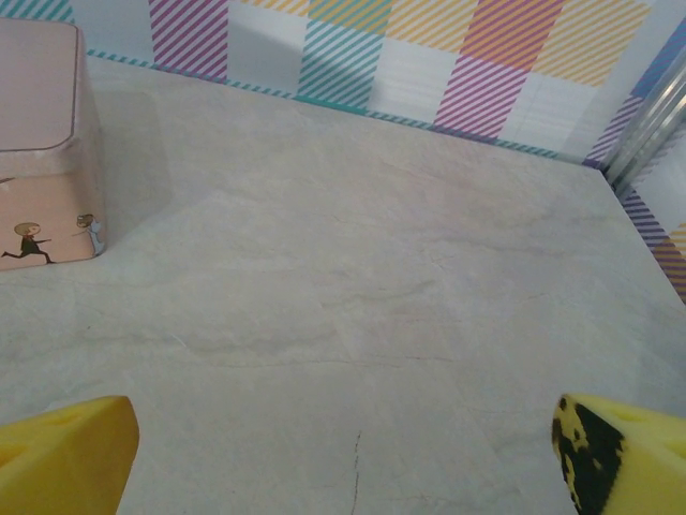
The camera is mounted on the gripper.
**Question:** Where is the pink tin at x=43, y=161 left-right relative to the gripper fingers, and how far? It may not be in the frame, in which case answer "absent".
**Answer:** left 0.159 meters

